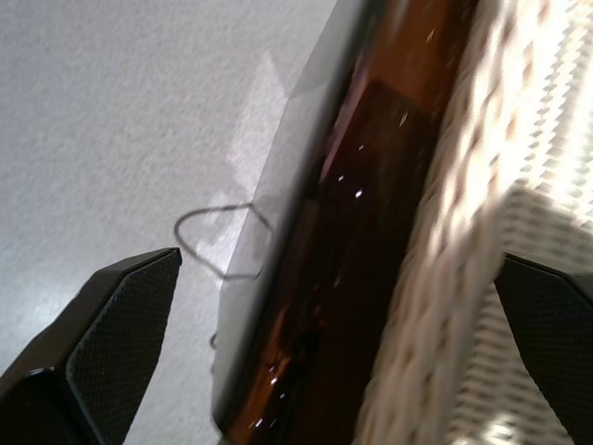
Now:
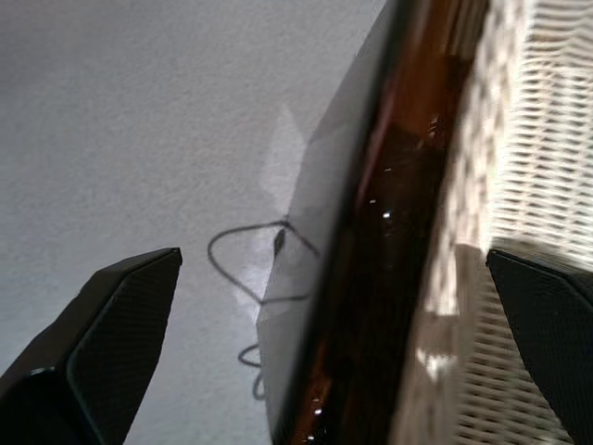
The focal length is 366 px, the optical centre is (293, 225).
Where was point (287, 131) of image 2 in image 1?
[267, 82]
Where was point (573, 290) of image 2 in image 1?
on the gripper
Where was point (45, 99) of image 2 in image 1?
out of view
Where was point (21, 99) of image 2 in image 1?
out of view
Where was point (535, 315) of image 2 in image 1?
on the gripper
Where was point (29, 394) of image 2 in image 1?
on the gripper
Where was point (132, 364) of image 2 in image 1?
on the gripper
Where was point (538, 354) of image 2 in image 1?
on the gripper
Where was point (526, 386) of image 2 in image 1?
hidden
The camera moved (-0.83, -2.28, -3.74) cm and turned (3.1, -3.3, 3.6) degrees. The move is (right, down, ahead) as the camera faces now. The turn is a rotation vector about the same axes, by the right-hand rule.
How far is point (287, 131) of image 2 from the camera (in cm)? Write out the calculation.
Match in image 1: (267, 82)
Lens distortion: small
With the camera's turn undone = (267, 82) rotated by (-3.1, 3.3, -3.6) degrees = (280, 106)
Shift in y = 106 - 131 = -25 px
Pixels from centre = 106 - 225 = -119 px
Depth = (focal length · move down - pixels from centre · move ahead) / shift = (366 · (-2.28) - (-119) · (-3.74)) / (-25) = (-834.48 - 445.06) / (-25) = -1279.54 / (-25) = 51.2 cm
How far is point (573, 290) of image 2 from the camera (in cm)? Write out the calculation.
Match in image 1: it moves with the camera, so can't triangulate
Depth by eye ≈ 7.5 cm
